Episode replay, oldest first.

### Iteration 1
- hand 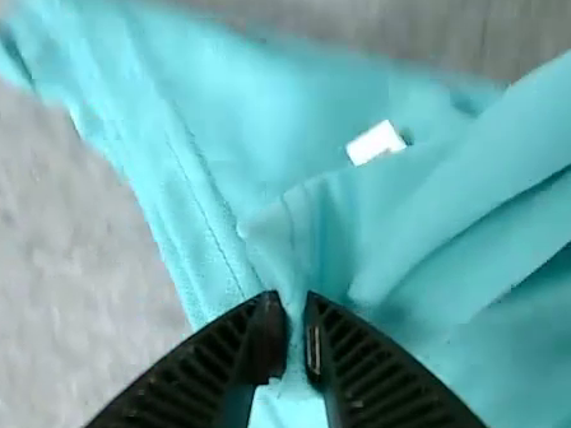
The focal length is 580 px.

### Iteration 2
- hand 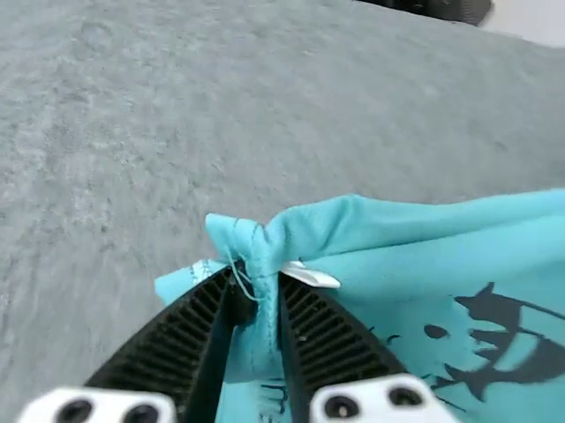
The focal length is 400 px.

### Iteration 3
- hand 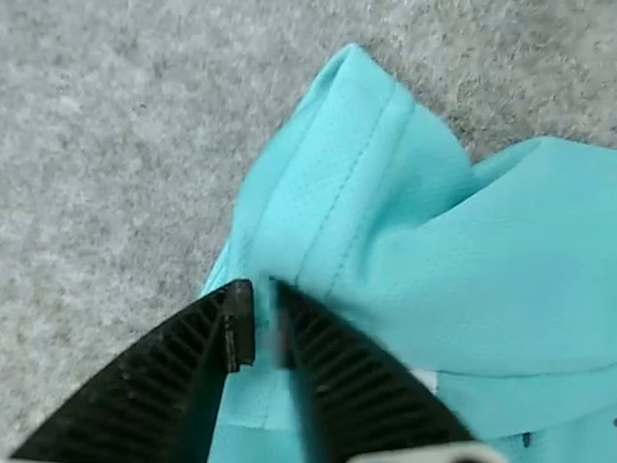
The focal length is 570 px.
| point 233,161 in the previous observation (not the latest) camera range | 33.5 cm |
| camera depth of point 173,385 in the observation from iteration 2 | 8.1 cm |

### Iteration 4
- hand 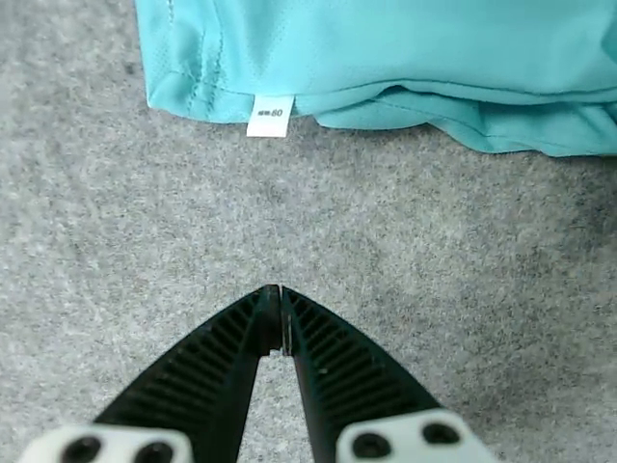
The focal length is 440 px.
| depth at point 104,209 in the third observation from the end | 29.7 cm |
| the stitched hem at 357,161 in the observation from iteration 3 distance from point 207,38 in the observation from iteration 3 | 4.5 cm |
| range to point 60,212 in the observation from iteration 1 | 21.6 cm |
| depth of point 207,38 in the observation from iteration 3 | 13.0 cm |
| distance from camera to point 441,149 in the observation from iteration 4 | 17.5 cm |
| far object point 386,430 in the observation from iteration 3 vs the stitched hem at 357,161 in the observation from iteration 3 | The stitched hem at 357,161 in the observation from iteration 3 |
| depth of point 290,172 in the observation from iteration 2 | 34.0 cm |
